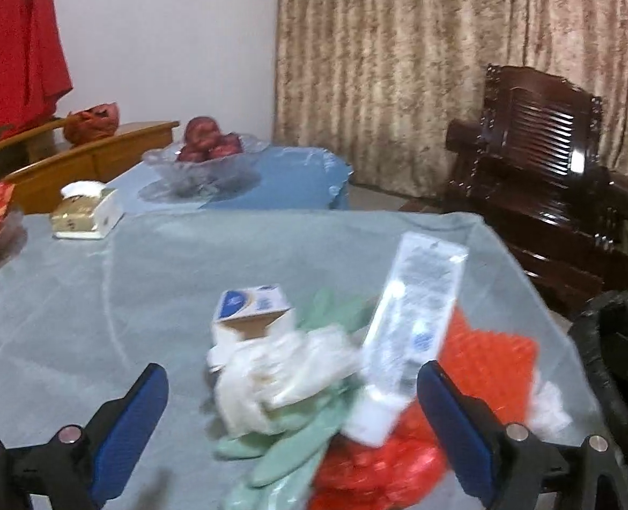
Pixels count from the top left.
What's farther from the viewpoint: the white tube at [410, 331] or the tissue box at [82, 216]?
The tissue box.
From the camera's point of view, is the spot at pixel [467, 187] or the small carton at [251, 310] farther away?
The spot at pixel [467, 187].
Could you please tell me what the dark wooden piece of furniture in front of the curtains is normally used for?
Sitting on
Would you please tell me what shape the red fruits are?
The red fruits are roughly round.
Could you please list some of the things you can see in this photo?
Tube, gloves, carton, tissue box, fruit bowl, chair, curtains
